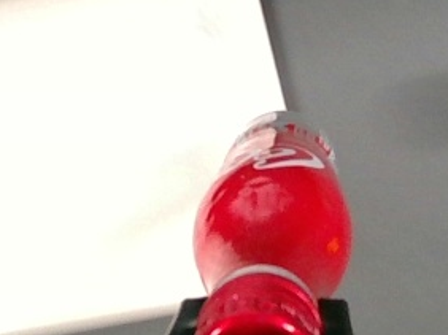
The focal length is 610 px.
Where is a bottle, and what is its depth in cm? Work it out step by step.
Pixel: (272, 235)
Edge pixels: (197, 267), (344, 269)
Span in the image = sqrt((344 - 197)^2 + (269 - 267)^2) = 147 px
True span: about 4.4 cm
Distance from the camera = focal length * true span / span in the image = 610 * 4.4 / 147 = 18.3 cm
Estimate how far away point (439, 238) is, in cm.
46.7
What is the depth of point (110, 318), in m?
0.491
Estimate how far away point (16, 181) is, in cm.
46.6
